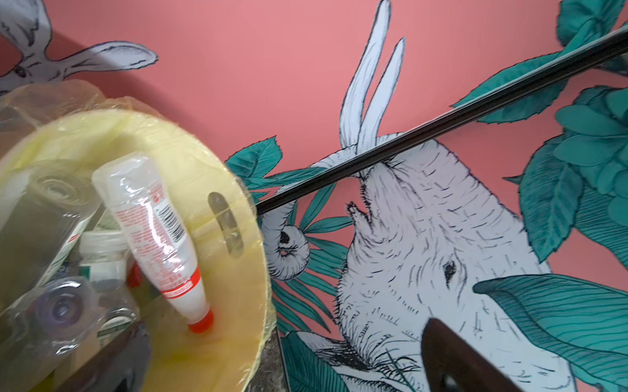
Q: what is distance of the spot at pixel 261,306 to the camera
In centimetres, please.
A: Roughly 31.8 cm from the viewpoint.
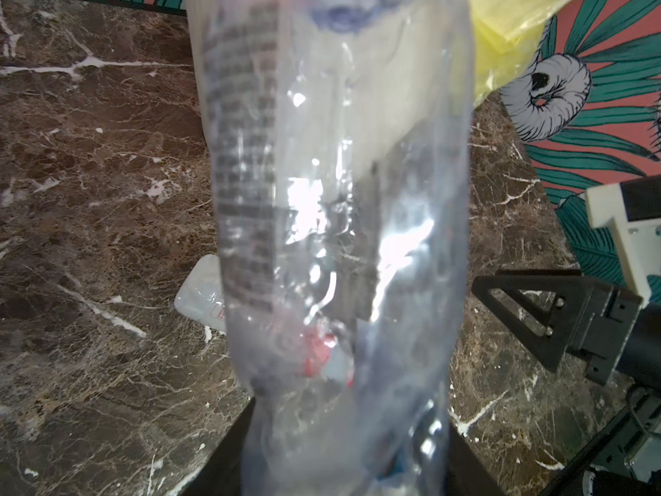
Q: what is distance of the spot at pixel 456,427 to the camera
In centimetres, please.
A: Roughly 36.3 cm from the viewpoint.
